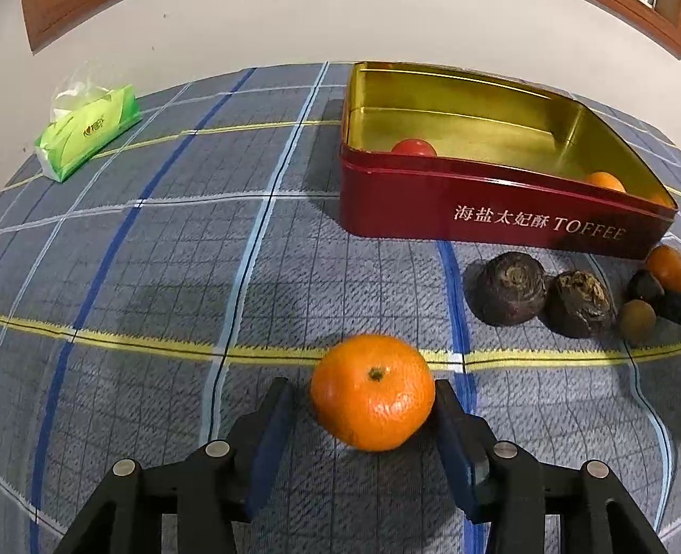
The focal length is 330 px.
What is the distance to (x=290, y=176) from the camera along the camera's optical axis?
215 millimetres

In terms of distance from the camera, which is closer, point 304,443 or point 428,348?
point 304,443

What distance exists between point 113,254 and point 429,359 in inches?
7.91

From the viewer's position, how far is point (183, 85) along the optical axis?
40.8 centimetres

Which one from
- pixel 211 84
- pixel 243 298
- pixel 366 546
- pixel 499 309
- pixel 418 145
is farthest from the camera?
pixel 211 84

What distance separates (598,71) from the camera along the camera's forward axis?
0.444m

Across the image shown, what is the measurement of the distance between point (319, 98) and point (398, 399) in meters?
0.315

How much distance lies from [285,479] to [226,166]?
0.700 ft

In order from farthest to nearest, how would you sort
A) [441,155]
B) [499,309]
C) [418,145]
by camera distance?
[441,155] > [418,145] > [499,309]

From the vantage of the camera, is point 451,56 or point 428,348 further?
point 451,56

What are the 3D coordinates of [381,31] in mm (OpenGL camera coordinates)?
(65, 442, -465)

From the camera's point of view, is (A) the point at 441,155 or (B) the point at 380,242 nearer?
(B) the point at 380,242

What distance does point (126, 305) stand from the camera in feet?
0.504

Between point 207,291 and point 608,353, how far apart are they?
0.689ft

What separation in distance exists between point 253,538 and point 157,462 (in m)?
0.050

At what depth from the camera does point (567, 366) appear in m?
0.122

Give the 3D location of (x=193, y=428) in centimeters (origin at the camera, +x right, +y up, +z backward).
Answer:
(-6.1, -6.0, -11.4)

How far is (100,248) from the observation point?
0.185 metres

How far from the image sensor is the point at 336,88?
0.330 m

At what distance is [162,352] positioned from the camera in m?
0.136

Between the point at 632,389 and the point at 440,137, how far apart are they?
231 mm

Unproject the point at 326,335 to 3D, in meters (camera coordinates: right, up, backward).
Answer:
(-0.006, -0.025, -0.140)

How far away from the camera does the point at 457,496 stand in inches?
2.74
